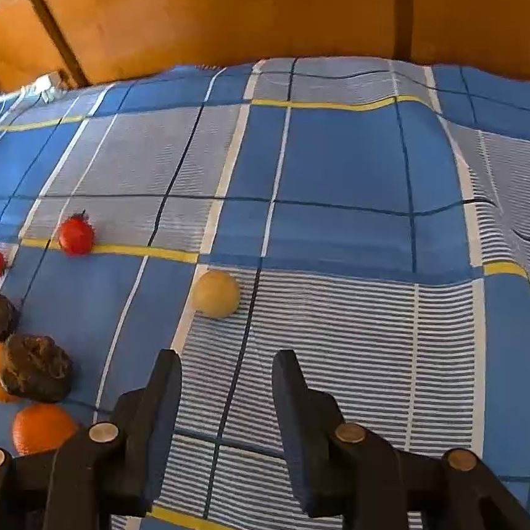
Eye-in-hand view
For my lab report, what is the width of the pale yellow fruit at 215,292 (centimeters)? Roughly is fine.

The estimated width of the pale yellow fruit at 215,292 is 3 cm.

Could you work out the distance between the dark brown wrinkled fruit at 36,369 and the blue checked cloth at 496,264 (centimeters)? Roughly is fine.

The straight-line distance between the dark brown wrinkled fruit at 36,369 and the blue checked cloth at 496,264 is 27 cm.

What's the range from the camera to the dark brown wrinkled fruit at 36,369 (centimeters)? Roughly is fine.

In this image, the depth of the dark brown wrinkled fruit at 36,369 is roughly 19 cm.

